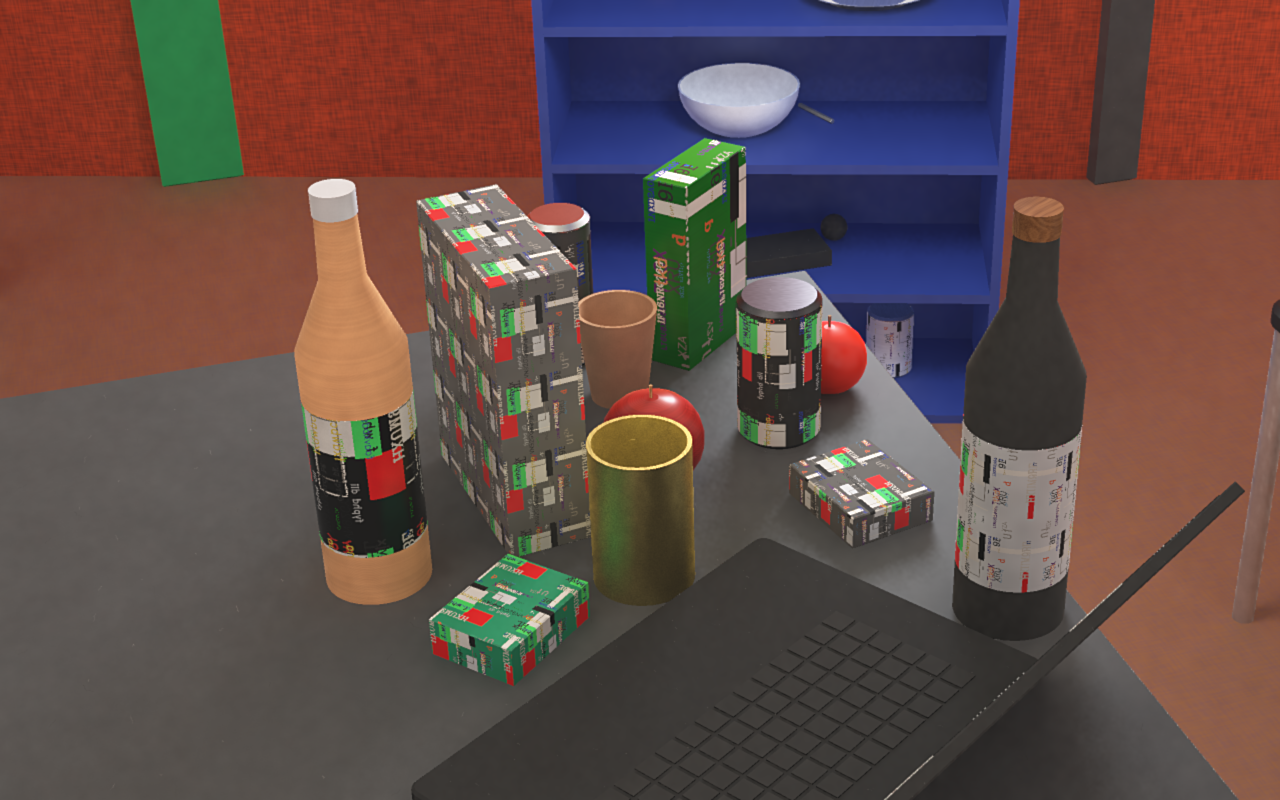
the bottle seen at (1020,446) distance from lens = 1.21m
the box seen at (507,367) distance from lens = 1.32m
the laptop seen at (770,693) distance from lens = 1.23m
the spot at pixel (1141,410) distance from lens = 3.02m
